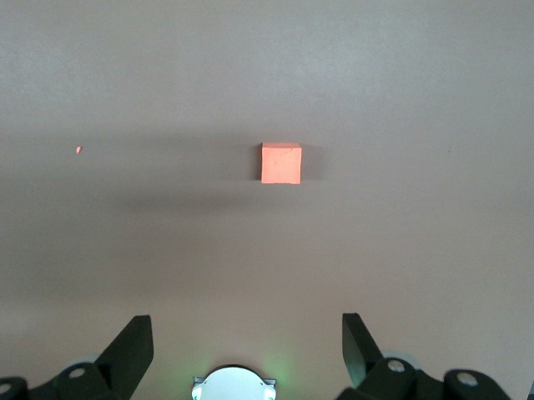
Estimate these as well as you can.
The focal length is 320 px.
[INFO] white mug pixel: Not in this picture
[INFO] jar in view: No
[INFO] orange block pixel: (280, 162)
